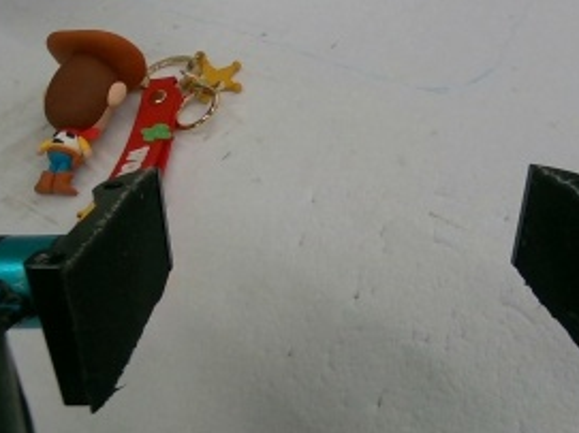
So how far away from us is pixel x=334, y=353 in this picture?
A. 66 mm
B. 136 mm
B.
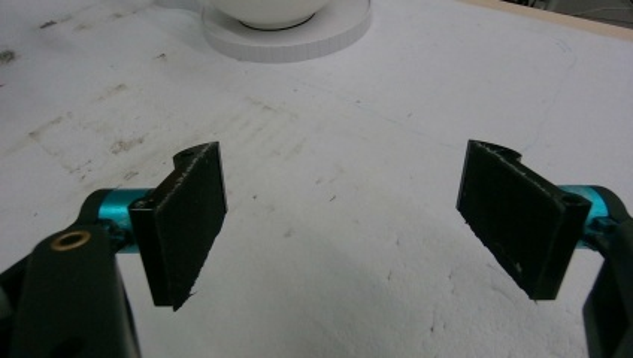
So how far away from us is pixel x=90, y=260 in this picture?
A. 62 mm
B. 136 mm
A.
